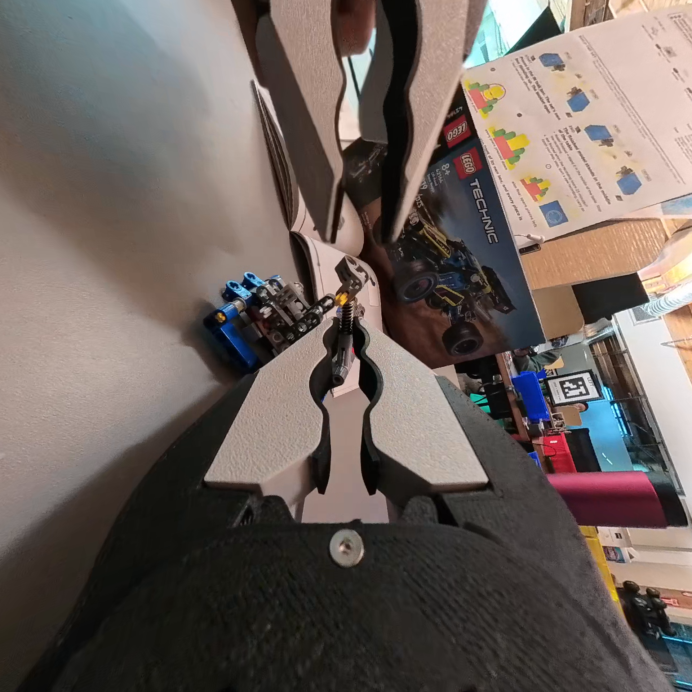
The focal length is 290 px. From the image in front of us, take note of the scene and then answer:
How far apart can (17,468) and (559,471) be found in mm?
1770

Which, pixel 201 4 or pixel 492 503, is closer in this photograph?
pixel 492 503

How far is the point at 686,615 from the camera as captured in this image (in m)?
4.408

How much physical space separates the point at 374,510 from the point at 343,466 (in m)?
0.049

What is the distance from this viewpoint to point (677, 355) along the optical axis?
4.825m

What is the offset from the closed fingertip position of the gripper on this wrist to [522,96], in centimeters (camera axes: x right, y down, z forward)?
(23.8, -32.2, 23.8)

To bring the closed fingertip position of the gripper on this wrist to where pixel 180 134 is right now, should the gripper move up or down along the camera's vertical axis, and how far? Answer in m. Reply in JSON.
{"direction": "up", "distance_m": 0.105}

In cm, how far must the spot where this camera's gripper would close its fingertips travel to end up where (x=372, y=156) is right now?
23.4

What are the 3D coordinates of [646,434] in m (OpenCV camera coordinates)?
(5.142, 1.507, 4.964)

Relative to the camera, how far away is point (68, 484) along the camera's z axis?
9.1 cm

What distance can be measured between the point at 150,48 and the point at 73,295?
0.529 ft

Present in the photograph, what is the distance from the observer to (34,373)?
9.1cm

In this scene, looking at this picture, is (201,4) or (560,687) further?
(201,4)

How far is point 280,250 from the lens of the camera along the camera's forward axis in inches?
8.36

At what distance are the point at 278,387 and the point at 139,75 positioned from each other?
0.189 metres

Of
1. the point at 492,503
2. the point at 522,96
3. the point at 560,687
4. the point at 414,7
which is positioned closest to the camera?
the point at 560,687

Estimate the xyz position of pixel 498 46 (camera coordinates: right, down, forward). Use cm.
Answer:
(229.1, -448.1, 434.7)

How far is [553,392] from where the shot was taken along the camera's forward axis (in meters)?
2.230

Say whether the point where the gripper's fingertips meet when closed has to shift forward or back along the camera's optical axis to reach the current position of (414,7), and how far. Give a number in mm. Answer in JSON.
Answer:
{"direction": "back", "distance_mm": 59}

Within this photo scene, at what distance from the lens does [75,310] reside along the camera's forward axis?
4.11 inches

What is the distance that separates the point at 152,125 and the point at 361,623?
0.707ft

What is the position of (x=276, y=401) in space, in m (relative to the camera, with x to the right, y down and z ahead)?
(-0.020, 0.016, 0.084)

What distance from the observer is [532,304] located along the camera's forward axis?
0.858 feet

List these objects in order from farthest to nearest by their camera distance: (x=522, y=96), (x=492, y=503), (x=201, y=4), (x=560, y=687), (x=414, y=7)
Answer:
(x=522, y=96) → (x=201, y=4) → (x=414, y=7) → (x=492, y=503) → (x=560, y=687)

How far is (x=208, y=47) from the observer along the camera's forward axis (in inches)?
8.14

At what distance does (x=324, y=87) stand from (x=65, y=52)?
4.98 inches
